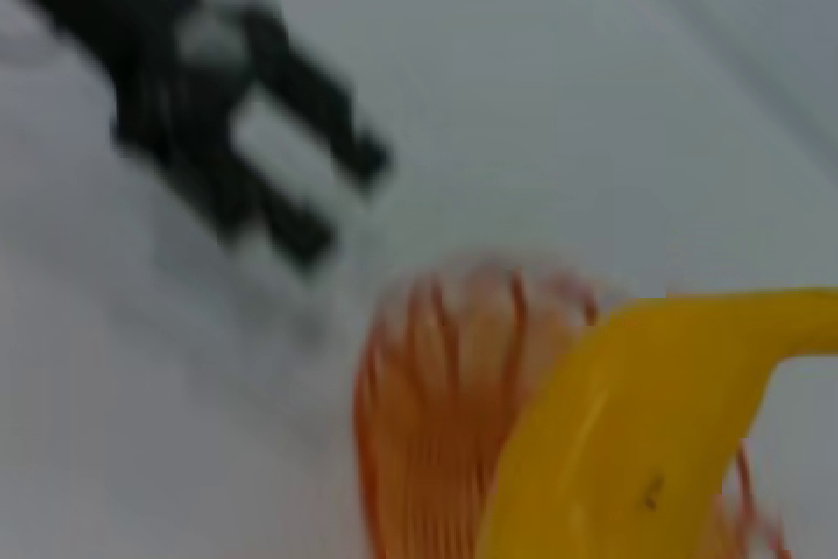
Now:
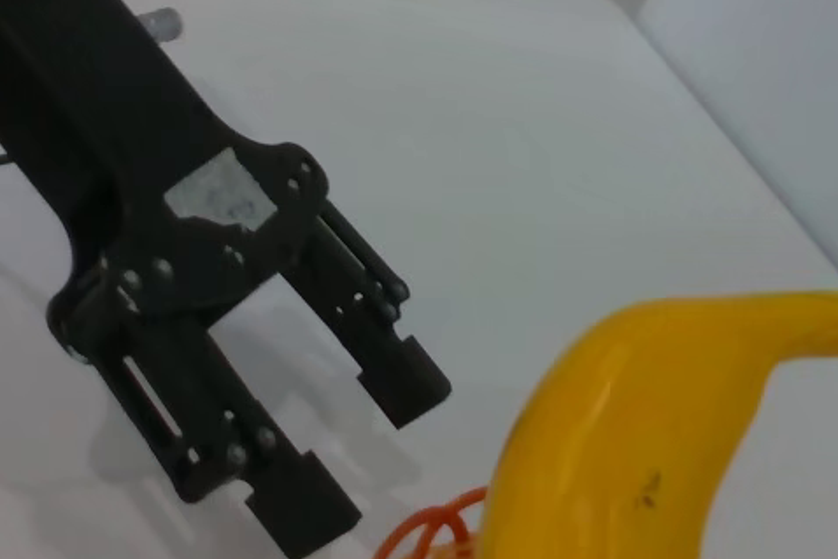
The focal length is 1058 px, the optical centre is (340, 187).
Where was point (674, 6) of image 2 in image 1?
out of view
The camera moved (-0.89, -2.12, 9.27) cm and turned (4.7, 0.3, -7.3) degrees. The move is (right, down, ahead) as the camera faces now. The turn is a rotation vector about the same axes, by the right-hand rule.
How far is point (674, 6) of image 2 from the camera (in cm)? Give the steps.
Same point in image 1: out of view, so can't triangulate
Depth ~ 66.4 cm
